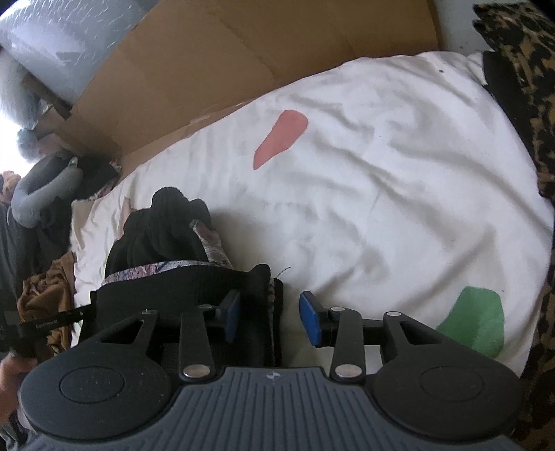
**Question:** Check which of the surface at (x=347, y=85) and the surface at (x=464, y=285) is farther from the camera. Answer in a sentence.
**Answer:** My answer is the surface at (x=347, y=85).

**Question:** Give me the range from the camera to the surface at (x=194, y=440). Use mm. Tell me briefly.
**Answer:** 35 mm or so.

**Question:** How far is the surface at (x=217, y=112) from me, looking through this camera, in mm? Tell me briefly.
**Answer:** Somewhere near 403 mm.

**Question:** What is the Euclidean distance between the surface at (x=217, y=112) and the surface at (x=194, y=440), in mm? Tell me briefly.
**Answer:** Around 453 mm.

